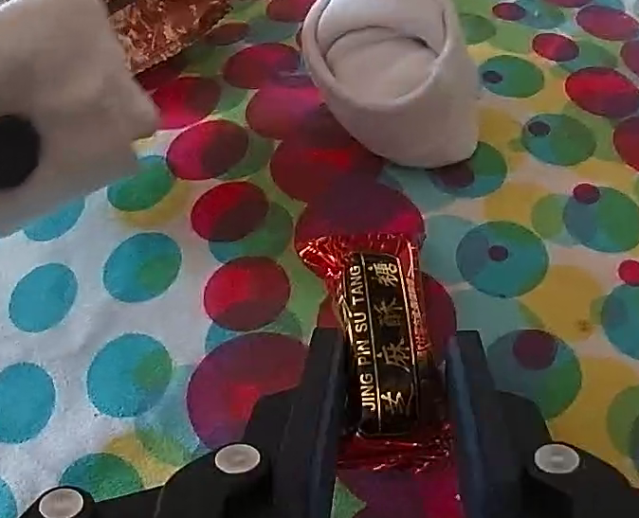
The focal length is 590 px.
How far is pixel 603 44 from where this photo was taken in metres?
0.201

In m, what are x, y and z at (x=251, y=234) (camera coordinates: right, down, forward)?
(-0.020, -0.007, 0.170)

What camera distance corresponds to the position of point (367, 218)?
167 mm

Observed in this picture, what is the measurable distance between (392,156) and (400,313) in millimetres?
62

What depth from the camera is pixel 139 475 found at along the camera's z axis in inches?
5.15

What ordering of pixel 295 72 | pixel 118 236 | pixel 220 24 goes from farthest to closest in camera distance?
pixel 220 24 → pixel 295 72 → pixel 118 236

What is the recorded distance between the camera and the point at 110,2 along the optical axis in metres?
0.194

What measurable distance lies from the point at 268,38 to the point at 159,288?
0.121 meters

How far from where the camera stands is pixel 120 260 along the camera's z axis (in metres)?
0.170

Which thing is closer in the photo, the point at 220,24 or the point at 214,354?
the point at 214,354

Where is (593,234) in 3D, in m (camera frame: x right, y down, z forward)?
(0.077, -0.006, 0.152)

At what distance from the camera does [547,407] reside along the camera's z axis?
0.416ft

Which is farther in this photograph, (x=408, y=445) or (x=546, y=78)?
(x=546, y=78)

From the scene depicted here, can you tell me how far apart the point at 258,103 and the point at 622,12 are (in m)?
0.163

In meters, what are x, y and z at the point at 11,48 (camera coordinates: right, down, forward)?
(-0.080, -0.051, 0.127)

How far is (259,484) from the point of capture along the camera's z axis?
80 millimetres

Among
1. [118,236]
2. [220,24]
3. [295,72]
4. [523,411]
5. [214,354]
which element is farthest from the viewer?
[220,24]

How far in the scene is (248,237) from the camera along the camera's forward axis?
0.169 metres

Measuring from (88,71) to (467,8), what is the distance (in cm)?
16.0

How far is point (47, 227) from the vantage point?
0.183 meters

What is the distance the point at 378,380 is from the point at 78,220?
12.0 cm

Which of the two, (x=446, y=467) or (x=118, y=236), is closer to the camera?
(x=446, y=467)

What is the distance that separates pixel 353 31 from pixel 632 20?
0.465 ft
